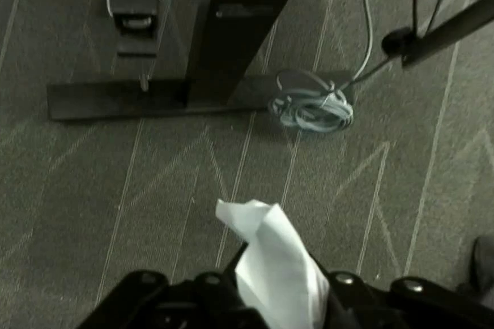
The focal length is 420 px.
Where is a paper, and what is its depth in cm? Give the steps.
Position in the image: (283, 285)
Edge pixels: (239, 293), (306, 251)
Span in the image = sqrt((306 - 239)^2 + (293 - 251)^2) = 79 px
Real span: about 2.3 cm
Distance = focal length * real span / span in the image = 420 * 2.3 / 79 = 12.2 cm
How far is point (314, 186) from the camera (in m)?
0.902
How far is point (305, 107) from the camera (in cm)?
62.6
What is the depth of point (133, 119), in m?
0.875
